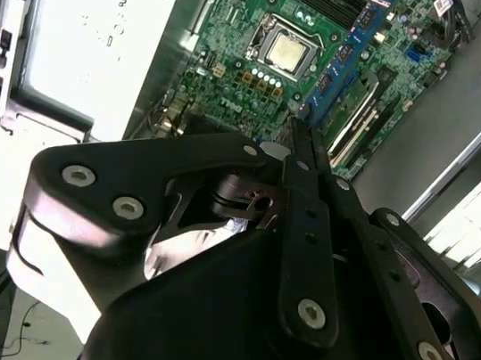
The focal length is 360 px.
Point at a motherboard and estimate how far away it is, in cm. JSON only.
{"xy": [286, 23], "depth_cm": 36.3}
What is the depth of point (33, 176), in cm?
7.1
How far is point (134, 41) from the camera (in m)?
0.237
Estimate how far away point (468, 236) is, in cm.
53.2
